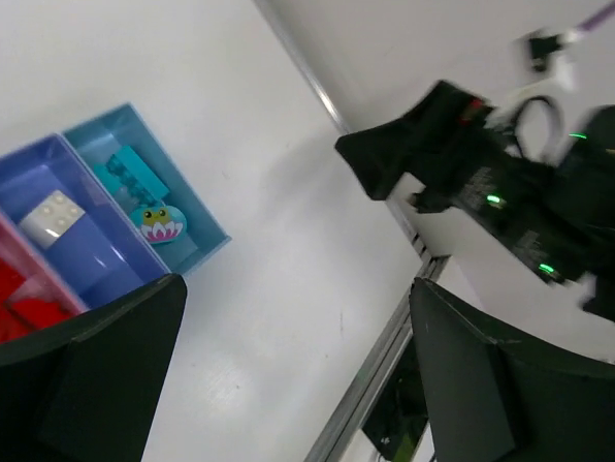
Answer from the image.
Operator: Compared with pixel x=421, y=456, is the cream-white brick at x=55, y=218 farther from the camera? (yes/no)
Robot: No
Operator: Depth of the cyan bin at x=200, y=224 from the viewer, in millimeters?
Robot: I'd say 439 millimeters.
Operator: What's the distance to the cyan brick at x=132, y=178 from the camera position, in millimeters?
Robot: About 412 millimeters.
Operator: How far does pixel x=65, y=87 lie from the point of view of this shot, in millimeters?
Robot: Roughly 424 millimeters.
